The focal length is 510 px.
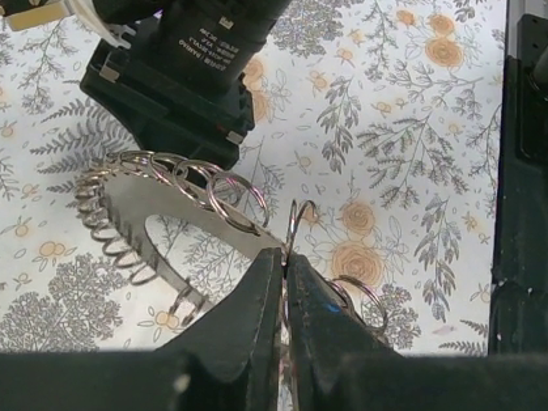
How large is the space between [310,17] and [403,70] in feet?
0.35

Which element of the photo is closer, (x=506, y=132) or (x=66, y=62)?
(x=66, y=62)

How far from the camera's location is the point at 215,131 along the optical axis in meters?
0.32

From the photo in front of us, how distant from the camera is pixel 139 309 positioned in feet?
1.16

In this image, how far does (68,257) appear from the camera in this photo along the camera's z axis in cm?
36.4

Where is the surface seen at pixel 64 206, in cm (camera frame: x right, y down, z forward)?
(-15.4, 0.0, 38.1)

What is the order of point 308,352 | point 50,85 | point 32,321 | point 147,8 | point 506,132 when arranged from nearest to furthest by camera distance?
point 308,352 < point 147,8 < point 32,321 < point 50,85 < point 506,132

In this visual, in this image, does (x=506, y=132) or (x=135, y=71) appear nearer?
(x=135, y=71)

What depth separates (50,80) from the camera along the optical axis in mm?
433

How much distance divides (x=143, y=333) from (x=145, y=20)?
0.650ft

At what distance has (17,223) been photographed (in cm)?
37.0

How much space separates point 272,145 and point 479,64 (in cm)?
24.4

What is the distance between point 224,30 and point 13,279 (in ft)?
0.73

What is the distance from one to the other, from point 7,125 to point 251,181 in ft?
0.65

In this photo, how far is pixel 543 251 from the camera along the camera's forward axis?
0.42 meters

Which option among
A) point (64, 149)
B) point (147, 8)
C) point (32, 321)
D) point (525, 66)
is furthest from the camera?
point (525, 66)

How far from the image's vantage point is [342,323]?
3.56 inches

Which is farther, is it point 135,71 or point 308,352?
point 135,71

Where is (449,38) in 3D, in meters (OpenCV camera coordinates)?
(0.182, -0.173, 0.525)

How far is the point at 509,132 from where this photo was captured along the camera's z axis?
476 millimetres

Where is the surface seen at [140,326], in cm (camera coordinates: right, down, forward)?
(-8.9, 8.1, 34.7)

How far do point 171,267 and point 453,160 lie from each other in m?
0.26

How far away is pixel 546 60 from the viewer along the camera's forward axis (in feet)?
1.55
